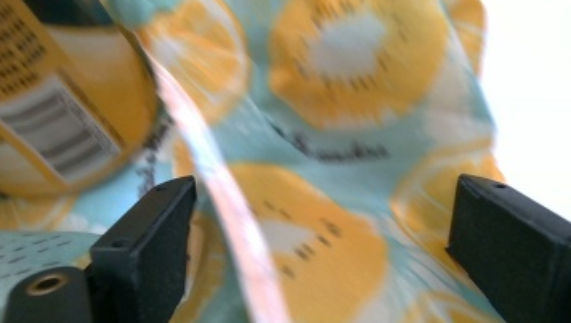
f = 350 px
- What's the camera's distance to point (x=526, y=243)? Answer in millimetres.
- 67 millimetres.
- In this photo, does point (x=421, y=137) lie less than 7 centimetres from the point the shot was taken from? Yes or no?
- No.
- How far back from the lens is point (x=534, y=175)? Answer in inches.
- 4.6 inches.
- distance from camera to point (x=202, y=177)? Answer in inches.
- 3.7 inches.
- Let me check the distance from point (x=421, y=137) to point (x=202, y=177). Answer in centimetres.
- 6.1 centimetres.
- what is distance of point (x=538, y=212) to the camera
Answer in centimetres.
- 6.9 centimetres.
